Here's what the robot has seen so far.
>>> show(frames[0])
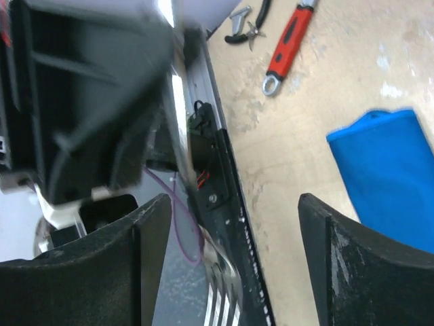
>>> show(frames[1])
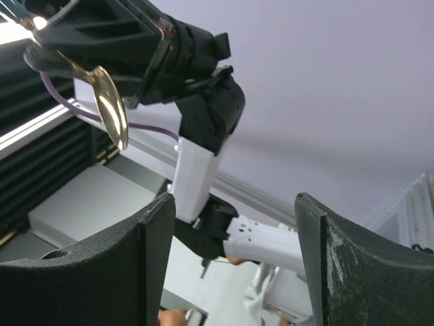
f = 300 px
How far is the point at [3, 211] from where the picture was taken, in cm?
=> ~360.1 cm
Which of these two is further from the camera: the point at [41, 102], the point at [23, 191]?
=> the point at [23, 191]
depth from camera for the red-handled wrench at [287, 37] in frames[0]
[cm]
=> ~42.0 cm
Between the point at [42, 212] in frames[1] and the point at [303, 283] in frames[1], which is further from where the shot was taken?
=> the point at [42, 212] in frames[1]
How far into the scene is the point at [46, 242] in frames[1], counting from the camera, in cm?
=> ~386.8 cm
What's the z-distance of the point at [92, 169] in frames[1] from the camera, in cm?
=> ~435.1 cm
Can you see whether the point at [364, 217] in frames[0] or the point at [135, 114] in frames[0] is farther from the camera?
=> the point at [364, 217] in frames[0]
